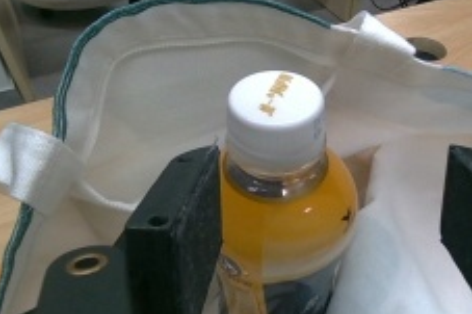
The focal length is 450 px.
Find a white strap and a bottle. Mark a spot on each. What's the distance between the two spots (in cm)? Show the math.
White strap: at (32, 167), depth ≈ 14.4 cm
Bottle: at (290, 200), depth ≈ 14.3 cm
Difference in the image plane ≈ 8.3 cm
Depth difference = 14.4 − 14.3 = 0.1 cm
Straight-line distance = √(difference in the image plane² + depth difference²) = √(8.3² + 0.1²) = 8.3 cm
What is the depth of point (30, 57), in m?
1.535
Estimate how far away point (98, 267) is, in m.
0.064
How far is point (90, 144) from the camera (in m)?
0.180
